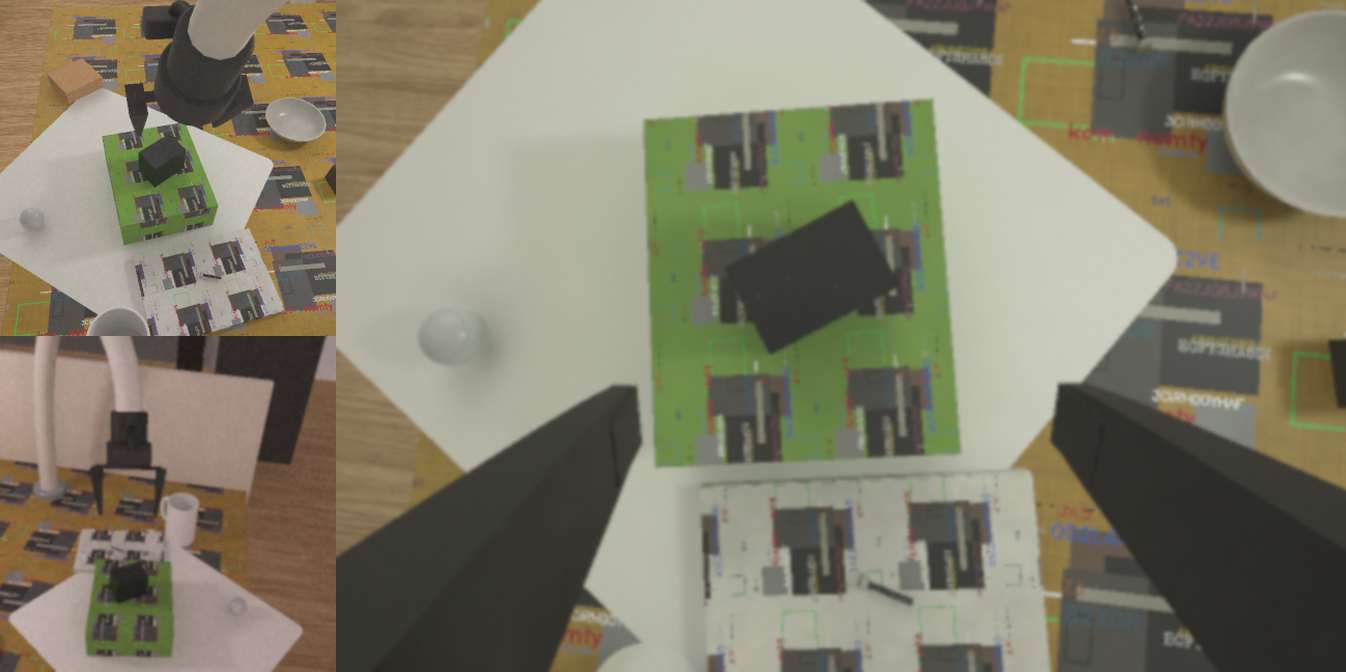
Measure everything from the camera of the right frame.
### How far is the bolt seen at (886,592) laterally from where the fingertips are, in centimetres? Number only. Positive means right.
4.7

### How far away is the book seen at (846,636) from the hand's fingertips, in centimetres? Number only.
27.2

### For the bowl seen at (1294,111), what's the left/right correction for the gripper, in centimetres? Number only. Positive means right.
31.7

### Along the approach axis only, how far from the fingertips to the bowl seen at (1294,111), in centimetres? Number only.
25.6

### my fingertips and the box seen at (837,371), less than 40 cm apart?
yep

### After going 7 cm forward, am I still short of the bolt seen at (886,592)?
yep

